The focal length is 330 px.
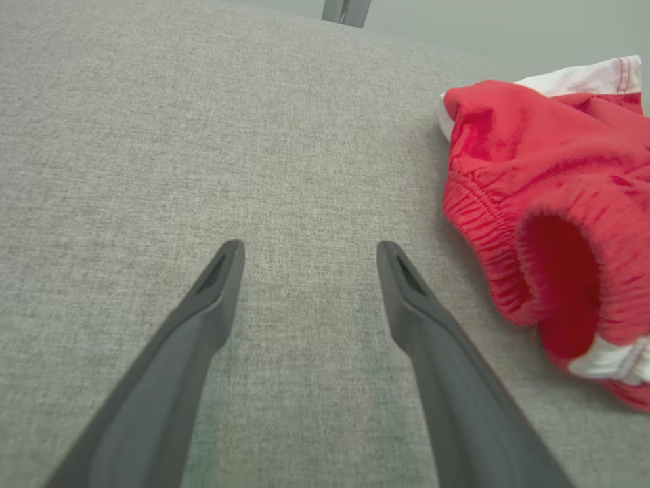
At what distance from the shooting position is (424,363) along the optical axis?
76 mm

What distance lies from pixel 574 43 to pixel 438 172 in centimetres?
72.3

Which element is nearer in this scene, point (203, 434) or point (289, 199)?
point (203, 434)

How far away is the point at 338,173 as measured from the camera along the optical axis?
0.158m

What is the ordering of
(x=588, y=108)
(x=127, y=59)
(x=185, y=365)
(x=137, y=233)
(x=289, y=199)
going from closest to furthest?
(x=185, y=365) < (x=137, y=233) < (x=289, y=199) < (x=127, y=59) < (x=588, y=108)

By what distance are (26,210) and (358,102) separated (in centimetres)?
17.5

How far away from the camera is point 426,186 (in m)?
0.168

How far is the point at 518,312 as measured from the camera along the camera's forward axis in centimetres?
12.3

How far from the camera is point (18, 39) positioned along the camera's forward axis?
0.164m

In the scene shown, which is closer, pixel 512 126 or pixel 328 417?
pixel 328 417

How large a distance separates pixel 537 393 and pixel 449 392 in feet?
0.268

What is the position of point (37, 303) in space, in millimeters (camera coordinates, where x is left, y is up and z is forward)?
(90, -19, 95)

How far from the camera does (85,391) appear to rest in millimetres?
87

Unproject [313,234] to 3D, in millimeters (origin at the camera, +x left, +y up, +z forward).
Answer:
(4, 4, 135)

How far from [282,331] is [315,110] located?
0.421 feet

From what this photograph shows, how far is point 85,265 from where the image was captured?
0.105 m

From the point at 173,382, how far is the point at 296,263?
6.9cm

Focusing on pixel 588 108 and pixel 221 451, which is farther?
pixel 588 108

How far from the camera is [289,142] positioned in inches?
6.39

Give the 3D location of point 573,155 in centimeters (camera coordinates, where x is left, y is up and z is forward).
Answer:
(-10.1, 3.6, 13.7)

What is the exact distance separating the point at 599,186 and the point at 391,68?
19.1 centimetres

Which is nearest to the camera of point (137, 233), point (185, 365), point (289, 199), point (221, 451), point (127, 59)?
point (185, 365)

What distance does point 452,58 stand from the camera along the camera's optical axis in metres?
0.293
